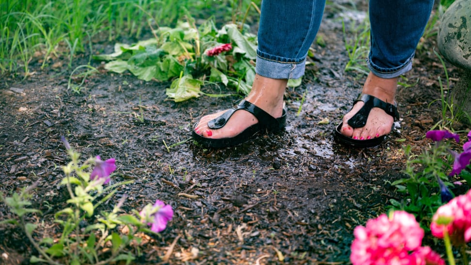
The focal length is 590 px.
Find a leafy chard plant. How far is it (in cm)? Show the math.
Pixel: (190, 58)
Edges: (95, 58), (255, 57)
Size in the image = sqrt((255 - 95)^2 + (58 - 57)^2) = 160 px
Physical size: about 50.3 cm
Depth = focal length * physical size / size in the image = 590 * 50.3 / 160 = 185.5 cm
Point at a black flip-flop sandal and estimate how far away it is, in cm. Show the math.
Pixel: (247, 132)
Edges: (193, 137), (285, 115)
Size in the image = sqrt((285 - 193)^2 + (137 - 115)^2) = 95 px
Physical size: about 24.3 cm
Depth = focal length * physical size / size in the image = 590 * 24.3 / 95 = 150.9 cm
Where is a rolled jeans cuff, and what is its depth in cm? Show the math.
Pixel: (279, 68)
Edges: (255, 67), (304, 70)
Size in the image = sqrt((304 - 255)^2 + (70 - 67)^2) = 49 px
Physical size: about 11.9 cm
Depth = focal length * physical size / size in the image = 590 * 11.9 / 49 = 143.3 cm
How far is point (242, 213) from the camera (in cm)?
130.2
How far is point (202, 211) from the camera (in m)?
1.30
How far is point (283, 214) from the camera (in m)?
1.30
